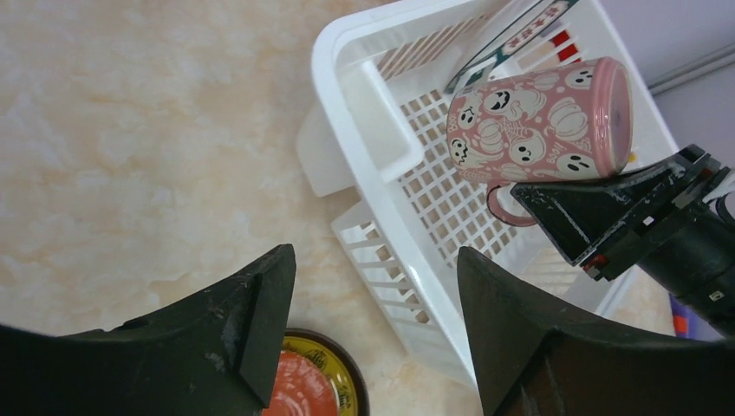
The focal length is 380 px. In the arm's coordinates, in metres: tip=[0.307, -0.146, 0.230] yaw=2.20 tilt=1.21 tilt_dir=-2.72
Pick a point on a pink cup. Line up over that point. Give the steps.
Pink cup: at (539, 126)
Where the gripper would land: (255, 290)
Offset right in the image ≈ 0.142 m
Offset up in the image ≈ 0.105 m
Image right, in the arm's axes = (cos(yaw), sin(yaw)) = (cos(2.20), sin(2.20)) = (-0.589, 0.808)
Image up, in the arm's axes = (-sin(yaw), cos(yaw)) = (-0.808, -0.589)
Move = offset right * image right + offset up * image up = 0.142 * (-0.589, 0.808) + 0.105 * (-0.808, -0.589) = (-0.168, 0.053) m
Target = tip + move = (0.307, -0.146) + (-0.168, 0.053) = (0.139, -0.093) m
Distance to move = sqrt((-0.168)^2 + 0.053^2) = 0.176 m
Lined up before moving (within 0.02 m)? 0.176 >= 0.02, so no
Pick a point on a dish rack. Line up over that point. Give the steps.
Dish rack: at (374, 56)
Where the gripper would land: (255, 290)
Offset right in the image ≈ 0.054 m
Offset up in the image ≈ 0.182 m
Image right, in the arm's axes = (cos(yaw), sin(yaw)) = (cos(2.20), sin(2.20)) = (-0.589, 0.808)
Image up, in the arm's axes = (-sin(yaw), cos(yaw)) = (-0.808, -0.589)
Move = offset right * image right + offset up * image up = 0.054 * (-0.589, 0.808) + 0.182 * (-0.808, -0.589) = (-0.179, -0.064) m
Target = tip + move = (0.307, -0.146) + (-0.179, -0.064) = (0.128, -0.210) m
Distance to move = sqrt((-0.179)^2 + (-0.064)^2) = 0.190 m
Lined up before moving (within 0.02 m)? 0.190 >= 0.02, so no
